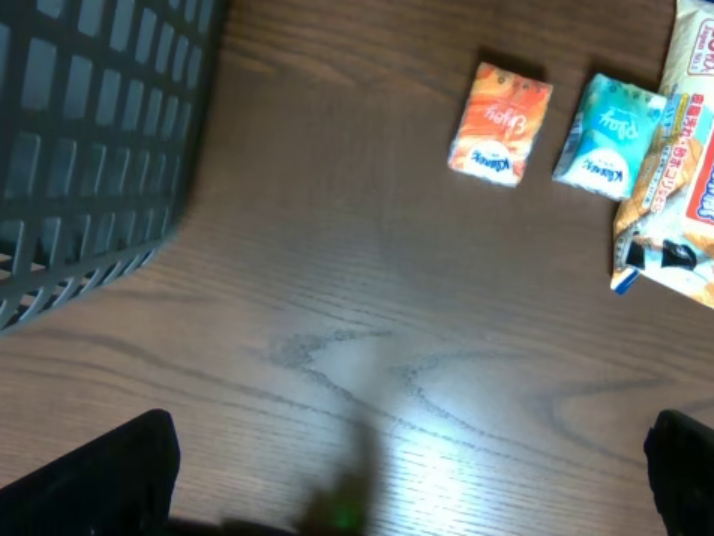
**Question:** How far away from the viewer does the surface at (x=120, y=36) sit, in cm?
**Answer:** around 24.0 cm

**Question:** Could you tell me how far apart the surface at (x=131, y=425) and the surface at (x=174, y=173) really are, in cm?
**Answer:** around 29.2 cm

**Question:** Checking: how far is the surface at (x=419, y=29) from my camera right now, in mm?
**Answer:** around 353 mm

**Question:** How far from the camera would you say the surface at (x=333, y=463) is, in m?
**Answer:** around 0.407 m

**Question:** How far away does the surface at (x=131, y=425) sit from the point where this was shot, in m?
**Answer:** around 0.089 m

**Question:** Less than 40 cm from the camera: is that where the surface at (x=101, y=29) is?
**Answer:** yes

